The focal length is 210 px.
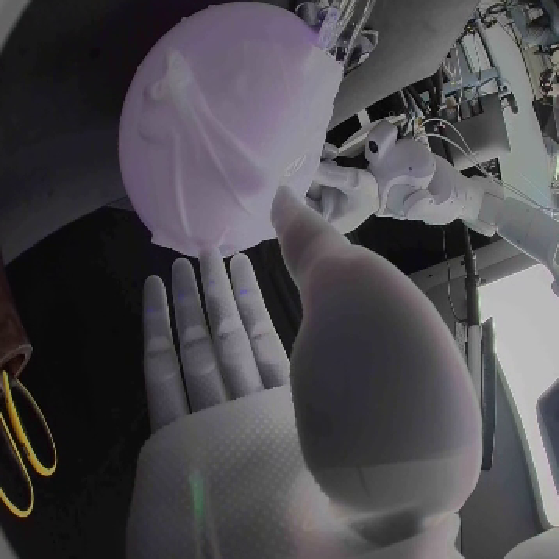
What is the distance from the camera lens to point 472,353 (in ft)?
1.33

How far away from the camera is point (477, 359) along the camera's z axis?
38.8 cm

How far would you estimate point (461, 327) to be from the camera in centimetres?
46.8

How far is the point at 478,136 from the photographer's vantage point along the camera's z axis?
62.2 cm

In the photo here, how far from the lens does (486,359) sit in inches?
14.28

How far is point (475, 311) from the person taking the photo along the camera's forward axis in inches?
17.19

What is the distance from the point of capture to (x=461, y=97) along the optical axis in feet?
2.03
